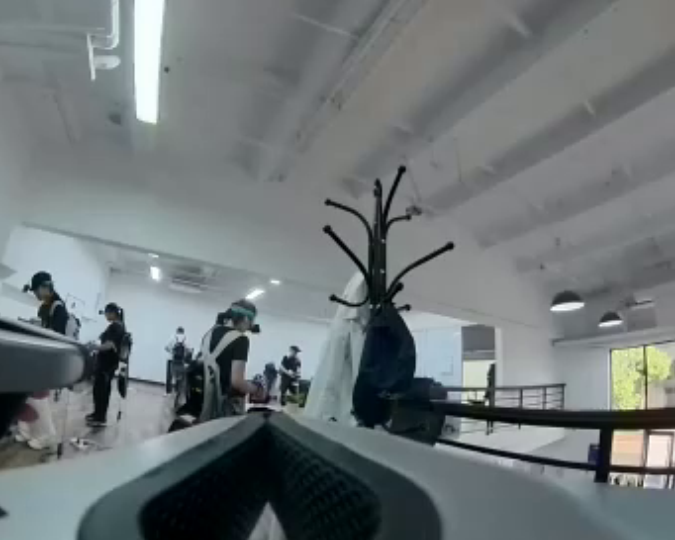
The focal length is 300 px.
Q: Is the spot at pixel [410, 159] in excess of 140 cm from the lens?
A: Yes
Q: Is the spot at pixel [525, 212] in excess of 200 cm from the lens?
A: Yes
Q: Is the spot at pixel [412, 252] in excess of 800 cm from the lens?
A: No
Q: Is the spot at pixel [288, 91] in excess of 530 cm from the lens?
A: No
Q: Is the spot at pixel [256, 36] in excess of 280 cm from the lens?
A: No
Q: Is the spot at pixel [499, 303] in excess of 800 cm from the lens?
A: No
